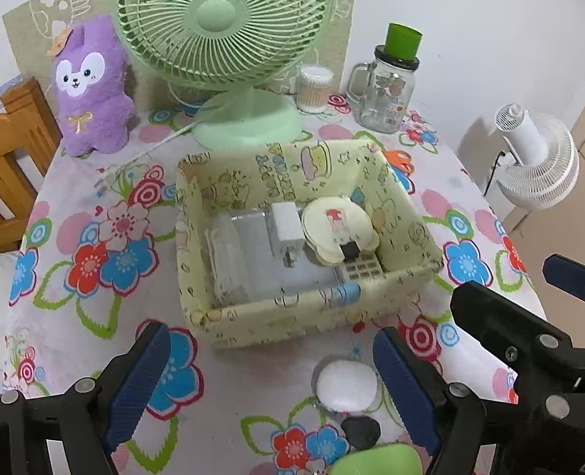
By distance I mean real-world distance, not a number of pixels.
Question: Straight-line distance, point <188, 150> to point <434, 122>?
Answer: 61.7 cm

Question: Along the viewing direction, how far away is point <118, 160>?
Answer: 37.7 cm

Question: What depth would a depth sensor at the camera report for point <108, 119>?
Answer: 34.3 cm

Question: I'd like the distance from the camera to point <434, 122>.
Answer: 66.4 cm

